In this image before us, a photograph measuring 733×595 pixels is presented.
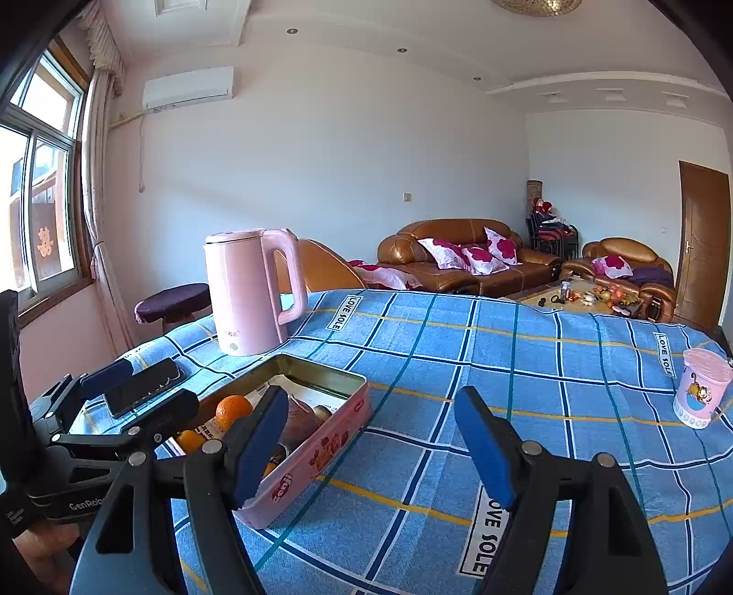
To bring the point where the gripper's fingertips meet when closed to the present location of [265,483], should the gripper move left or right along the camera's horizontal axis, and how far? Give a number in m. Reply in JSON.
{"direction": "left", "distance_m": 0.081}

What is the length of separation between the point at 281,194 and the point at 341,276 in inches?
53.83

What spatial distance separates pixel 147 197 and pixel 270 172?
42.34 inches

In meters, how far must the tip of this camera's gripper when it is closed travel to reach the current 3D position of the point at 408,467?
0.157

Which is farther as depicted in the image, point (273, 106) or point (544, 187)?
point (544, 187)

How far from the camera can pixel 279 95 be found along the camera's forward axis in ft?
6.009

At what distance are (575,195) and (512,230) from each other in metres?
1.216

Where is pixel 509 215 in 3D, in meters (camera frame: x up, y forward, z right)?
(1.434, 3.498, 2.006)

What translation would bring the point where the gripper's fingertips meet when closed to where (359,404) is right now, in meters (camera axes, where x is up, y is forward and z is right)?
(-0.058, 0.160, -0.012)

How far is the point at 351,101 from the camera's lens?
2.143 meters

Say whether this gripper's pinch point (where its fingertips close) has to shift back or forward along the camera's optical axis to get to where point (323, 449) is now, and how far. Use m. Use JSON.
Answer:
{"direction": "forward", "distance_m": 0.109}

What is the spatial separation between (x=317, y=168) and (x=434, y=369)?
2.359 m

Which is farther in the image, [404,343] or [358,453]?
[404,343]

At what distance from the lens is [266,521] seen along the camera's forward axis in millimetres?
175

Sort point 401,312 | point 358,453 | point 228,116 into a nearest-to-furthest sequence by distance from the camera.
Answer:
point 358,453 → point 401,312 → point 228,116

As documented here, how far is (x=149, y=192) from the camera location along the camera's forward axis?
1572mm

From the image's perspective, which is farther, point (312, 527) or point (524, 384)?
point (524, 384)

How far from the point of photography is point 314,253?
1355 millimetres

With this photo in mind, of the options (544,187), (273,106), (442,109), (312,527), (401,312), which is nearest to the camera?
(312,527)

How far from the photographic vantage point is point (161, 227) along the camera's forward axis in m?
1.715

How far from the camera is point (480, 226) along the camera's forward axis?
296.3 cm

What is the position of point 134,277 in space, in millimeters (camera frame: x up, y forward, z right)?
(307, 1674, -1913)

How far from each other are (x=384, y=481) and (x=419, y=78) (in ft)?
11.908

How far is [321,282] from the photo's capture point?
4.048 ft

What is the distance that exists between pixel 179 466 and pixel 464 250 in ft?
8.868

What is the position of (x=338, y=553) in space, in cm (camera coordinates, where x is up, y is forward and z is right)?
(-18.0, 15.5, -2.3)

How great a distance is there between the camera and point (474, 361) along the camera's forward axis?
0.383 m
